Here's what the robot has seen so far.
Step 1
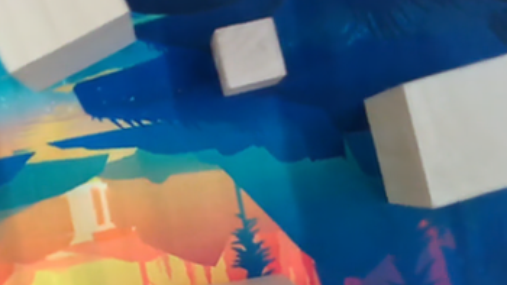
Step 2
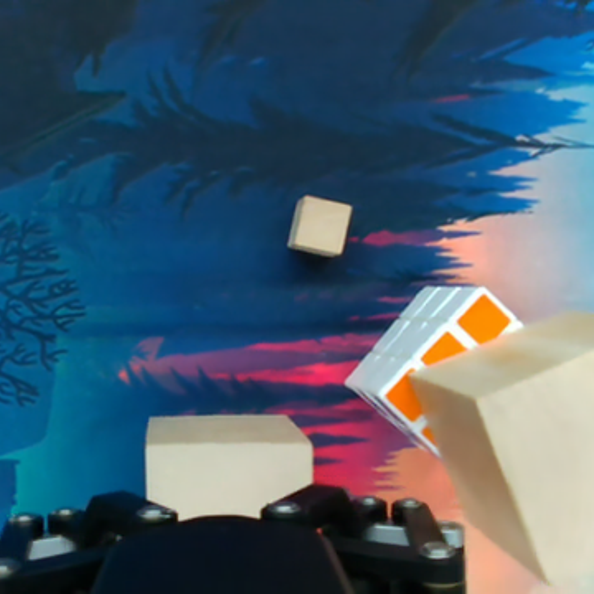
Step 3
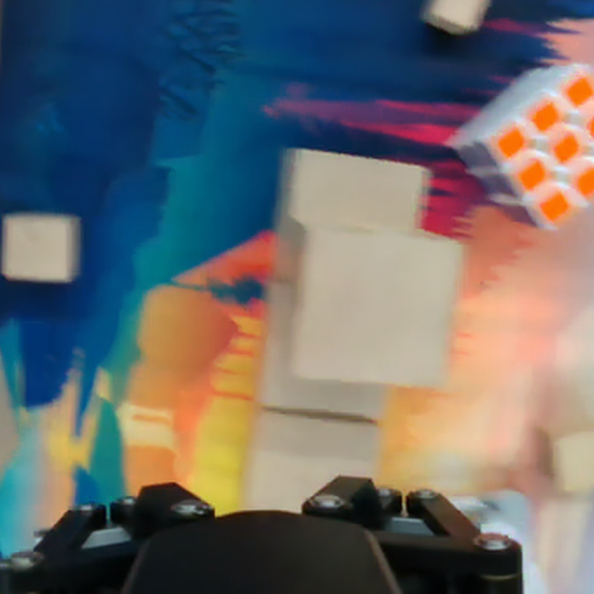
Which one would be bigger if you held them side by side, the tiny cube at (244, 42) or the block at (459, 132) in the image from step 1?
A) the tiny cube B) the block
B) the block
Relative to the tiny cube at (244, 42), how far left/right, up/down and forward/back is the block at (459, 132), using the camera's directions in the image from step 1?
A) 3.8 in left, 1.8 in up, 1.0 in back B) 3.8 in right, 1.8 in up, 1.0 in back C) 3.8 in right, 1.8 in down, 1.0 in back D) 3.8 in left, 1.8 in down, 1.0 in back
C) 3.8 in right, 1.8 in down, 1.0 in back
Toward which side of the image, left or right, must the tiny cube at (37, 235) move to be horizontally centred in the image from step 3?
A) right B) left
A) right
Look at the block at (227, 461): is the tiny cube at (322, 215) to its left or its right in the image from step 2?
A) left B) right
B) right
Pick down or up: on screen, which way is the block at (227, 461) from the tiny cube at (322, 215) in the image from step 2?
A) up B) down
B) down
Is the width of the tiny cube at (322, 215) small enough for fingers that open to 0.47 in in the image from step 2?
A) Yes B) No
B) No
